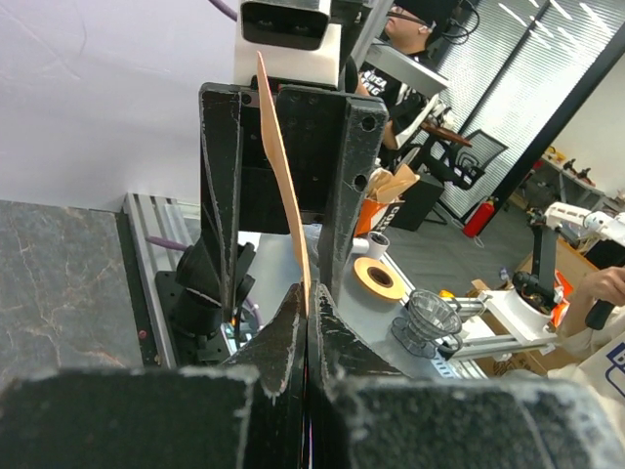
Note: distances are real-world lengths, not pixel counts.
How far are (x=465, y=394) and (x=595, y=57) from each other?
440.8cm

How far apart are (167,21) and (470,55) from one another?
4.172 m

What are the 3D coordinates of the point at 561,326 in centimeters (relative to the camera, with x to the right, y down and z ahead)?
(54.5, 20.3, 91.6)

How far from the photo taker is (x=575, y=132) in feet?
12.647

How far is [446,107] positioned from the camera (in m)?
3.604

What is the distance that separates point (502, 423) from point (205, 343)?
1.813 feet

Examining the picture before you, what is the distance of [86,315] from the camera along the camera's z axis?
1.680ft

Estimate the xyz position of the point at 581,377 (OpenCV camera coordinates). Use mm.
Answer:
(580, 309, 899)

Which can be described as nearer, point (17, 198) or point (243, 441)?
point (243, 441)

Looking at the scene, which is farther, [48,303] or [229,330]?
[229,330]

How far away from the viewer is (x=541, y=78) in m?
3.732

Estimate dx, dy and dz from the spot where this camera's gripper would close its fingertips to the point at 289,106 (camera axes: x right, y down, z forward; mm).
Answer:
(-11, -89, 82)

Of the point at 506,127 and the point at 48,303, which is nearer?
the point at 48,303

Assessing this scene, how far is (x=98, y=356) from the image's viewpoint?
475mm

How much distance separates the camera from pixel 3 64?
1.799 ft

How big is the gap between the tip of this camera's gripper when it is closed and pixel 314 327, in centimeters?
5.3

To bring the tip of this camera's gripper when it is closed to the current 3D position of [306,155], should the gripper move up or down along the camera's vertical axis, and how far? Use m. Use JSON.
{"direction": "up", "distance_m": 0.065}

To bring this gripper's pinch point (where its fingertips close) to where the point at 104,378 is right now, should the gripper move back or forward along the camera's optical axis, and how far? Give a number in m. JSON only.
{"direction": "back", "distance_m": 0.117}

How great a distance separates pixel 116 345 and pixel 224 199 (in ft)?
1.192

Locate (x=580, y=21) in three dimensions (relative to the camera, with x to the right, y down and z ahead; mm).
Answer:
(2278, -1816, 3548)

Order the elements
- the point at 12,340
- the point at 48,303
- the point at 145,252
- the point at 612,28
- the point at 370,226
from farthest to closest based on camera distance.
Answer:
the point at 612,28 > the point at 370,226 > the point at 145,252 > the point at 48,303 > the point at 12,340

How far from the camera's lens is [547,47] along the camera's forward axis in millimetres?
3712

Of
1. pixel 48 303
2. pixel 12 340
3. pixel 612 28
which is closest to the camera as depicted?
pixel 12 340

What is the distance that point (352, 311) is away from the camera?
0.764 meters

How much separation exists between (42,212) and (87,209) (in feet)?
0.368

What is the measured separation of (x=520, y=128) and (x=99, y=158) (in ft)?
12.958

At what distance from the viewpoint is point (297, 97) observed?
228 mm
